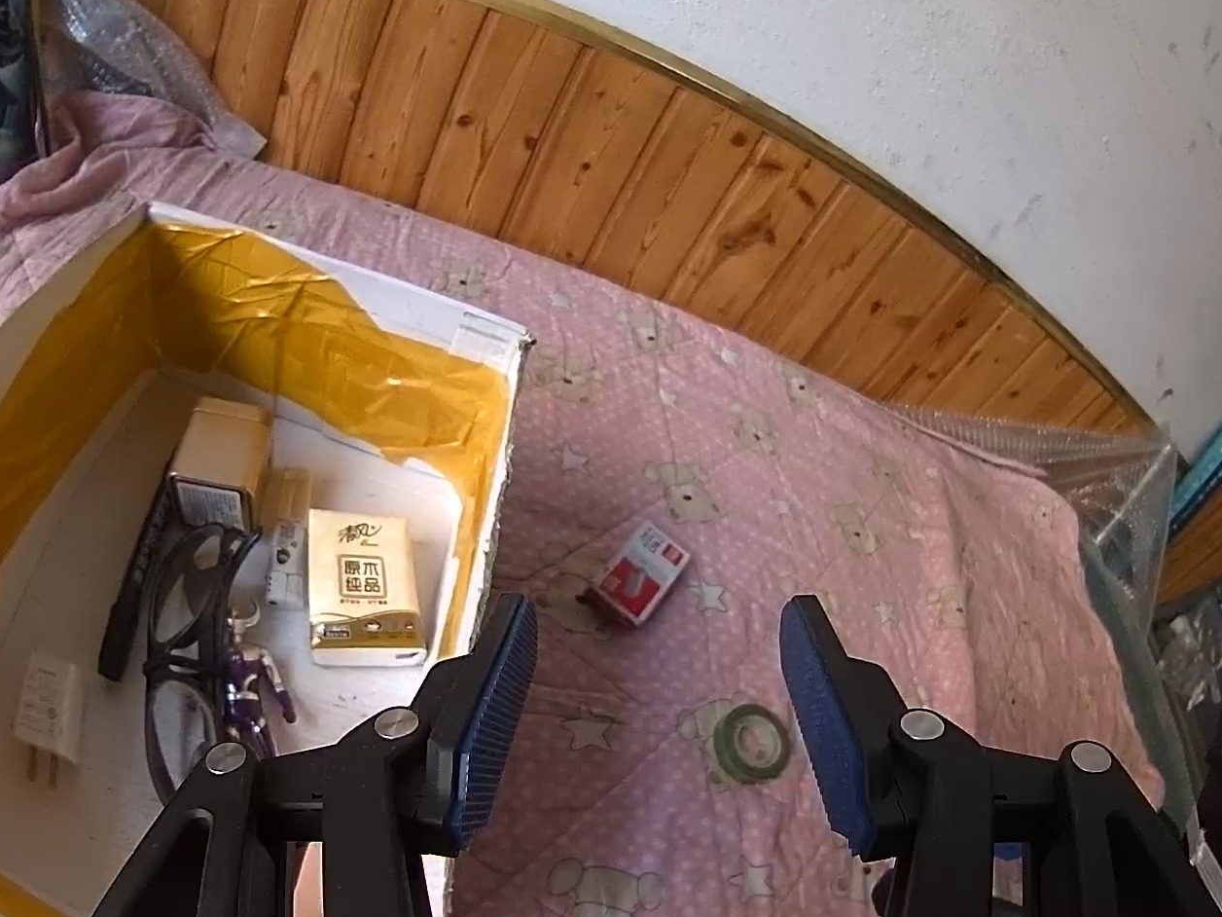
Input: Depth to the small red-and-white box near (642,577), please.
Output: Around 0.347 m.
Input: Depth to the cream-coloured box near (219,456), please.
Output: Around 0.226 m.
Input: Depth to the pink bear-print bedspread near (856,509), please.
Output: Around 0.536 m.
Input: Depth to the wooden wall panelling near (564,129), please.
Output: Around 0.485 m.
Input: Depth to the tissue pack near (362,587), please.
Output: Around 0.247 m.
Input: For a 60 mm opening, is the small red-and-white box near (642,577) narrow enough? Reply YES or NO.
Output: YES
